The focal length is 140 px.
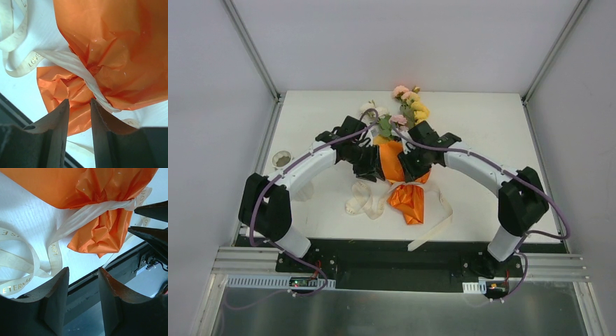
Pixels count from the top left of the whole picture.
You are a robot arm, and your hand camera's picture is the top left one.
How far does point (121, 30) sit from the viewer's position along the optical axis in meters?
0.157

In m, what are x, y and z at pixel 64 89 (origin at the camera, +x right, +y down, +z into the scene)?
(-0.028, 0.008, 0.196)

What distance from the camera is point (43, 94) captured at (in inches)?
8.97

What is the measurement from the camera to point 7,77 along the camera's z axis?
10.86 inches

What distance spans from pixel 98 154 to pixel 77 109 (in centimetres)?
12.5

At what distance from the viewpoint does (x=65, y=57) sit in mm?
189

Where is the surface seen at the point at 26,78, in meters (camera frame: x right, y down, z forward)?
(-0.113, -0.011, 0.265)

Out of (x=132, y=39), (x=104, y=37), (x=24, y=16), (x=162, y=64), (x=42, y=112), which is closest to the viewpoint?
(x=162, y=64)

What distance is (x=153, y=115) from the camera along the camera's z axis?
9.21 inches

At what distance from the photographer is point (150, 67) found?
0.147 m

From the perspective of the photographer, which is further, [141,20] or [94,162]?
[94,162]

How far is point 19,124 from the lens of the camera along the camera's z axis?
12.64 inches

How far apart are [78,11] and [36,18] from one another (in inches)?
3.78

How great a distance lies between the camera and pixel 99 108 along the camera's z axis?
0.112 meters

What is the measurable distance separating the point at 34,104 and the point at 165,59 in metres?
0.248

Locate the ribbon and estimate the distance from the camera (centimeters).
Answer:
(73, 66), 18.2 centimeters

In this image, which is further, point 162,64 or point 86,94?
point 86,94

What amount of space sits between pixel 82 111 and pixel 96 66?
6.7 centimetres

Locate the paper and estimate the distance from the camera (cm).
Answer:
(126,35), 15.8 cm
